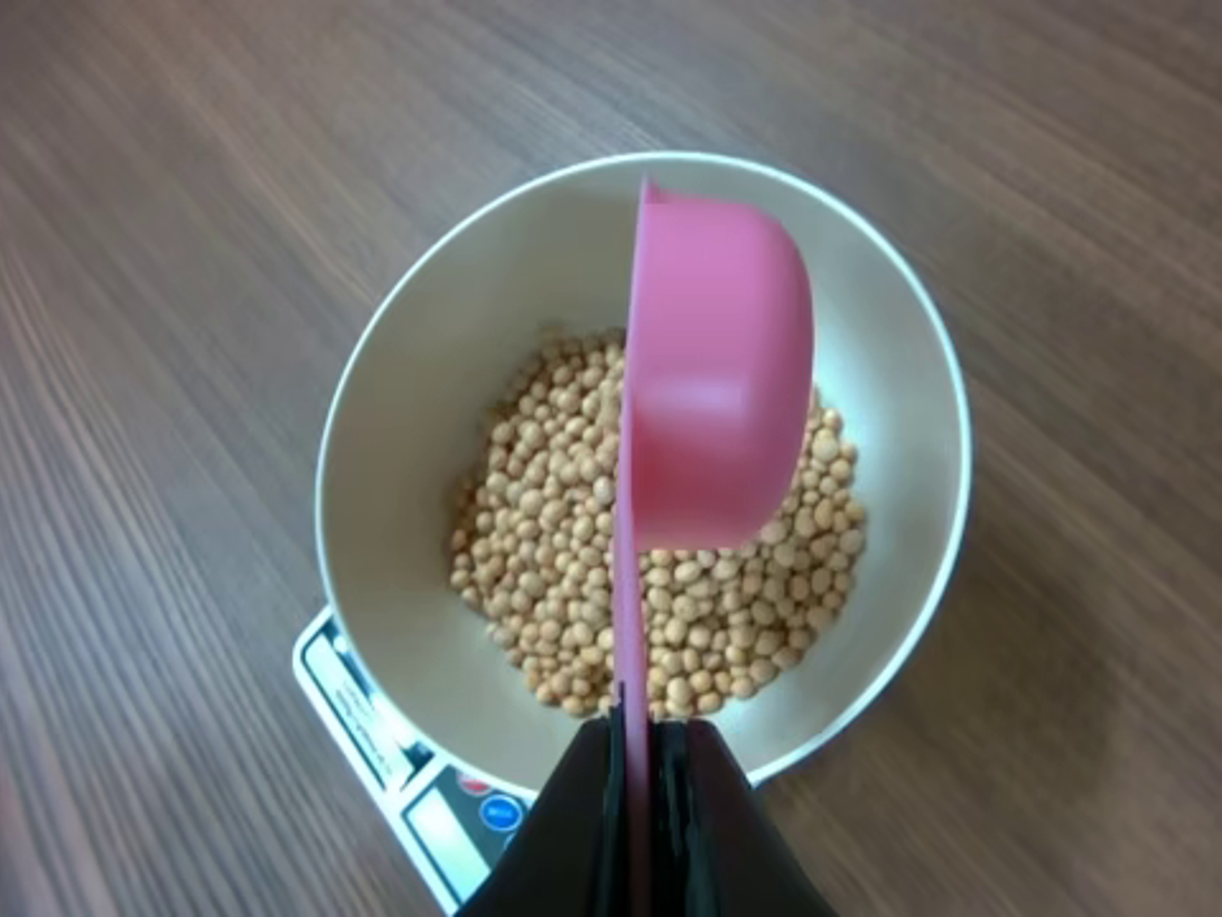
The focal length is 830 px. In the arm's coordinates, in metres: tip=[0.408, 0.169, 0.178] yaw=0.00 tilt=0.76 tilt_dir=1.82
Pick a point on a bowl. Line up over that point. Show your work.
Bowl: pixel (520, 276)
Spot straight below the gripper: (649, 760)
Gap right in the image ≈ -0.067 m
Gap up in the image ≈ 0.131 m
Image right, in the arm's axes = (cos(yaw), sin(yaw)) = (cos(0.00), sin(0.00)) = (1.000, 0.000)
Image up, in the arm's axes = (-sin(yaw), cos(yaw)) = (0.000, 1.000)
Move = gap right × image right + gap up × image up = -0.067 × (1.000, 0.000) + 0.131 × (0.000, 1.000) = (-0.067, 0.131) m
New position = tip + move = (0.408, 0.169) + (-0.067, 0.131) = (0.341, 0.300) m
Distance to move = √((-0.067)² + 0.131²) = 0.147 m
Lined up already (within 0.02 m)? 0.147 ≥ 0.02, so no
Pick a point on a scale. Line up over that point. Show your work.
Scale: pixel (451, 816)
Spot straight below the gripper: (649, 760)
Gap right in the image ≈ -0.109 m
Gap up in the image ≈ -0.028 m
Image right, in the arm's axes = (cos(yaw), sin(yaw)) = (cos(0.00), sin(0.00)) = (1.000, 0.000)
Image up, in the arm's axes = (-sin(yaw), cos(yaw)) = (0.000, 1.000)
Move = gap right × image right + gap up × image up = -0.109 × (1.000, 0.000) + (-0.028) × (0.000, 1.000) = (-0.109, -0.028) m
New position = tip + move = (0.408, 0.169) + (-0.109, -0.028) = (0.299, 0.141) m
Distance to move = √((-0.109)² + (-0.028)²) = 0.113 m
Lined up already (within 0.02 m)? 0.113 ≥ 0.02, so no
